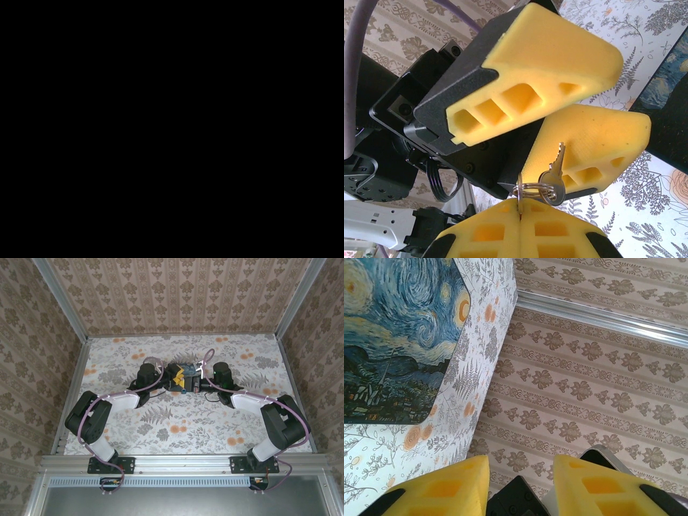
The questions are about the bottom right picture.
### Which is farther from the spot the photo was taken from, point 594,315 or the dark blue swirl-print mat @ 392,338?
point 594,315

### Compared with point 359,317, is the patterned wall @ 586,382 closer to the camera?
no

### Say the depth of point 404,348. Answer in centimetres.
13.3 cm

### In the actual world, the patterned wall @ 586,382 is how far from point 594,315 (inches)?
8.9 in

